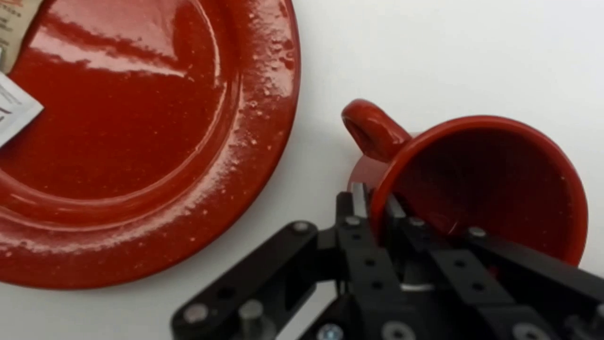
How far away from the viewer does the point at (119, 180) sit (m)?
0.214 metres.
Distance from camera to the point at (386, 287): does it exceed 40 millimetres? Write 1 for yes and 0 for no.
1
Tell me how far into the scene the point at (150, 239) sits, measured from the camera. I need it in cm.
20.5 centimetres.
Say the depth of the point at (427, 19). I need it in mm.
226 millimetres.
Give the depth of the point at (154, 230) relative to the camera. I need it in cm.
20.6 centimetres.
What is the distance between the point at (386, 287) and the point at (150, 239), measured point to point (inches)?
6.4 inches.
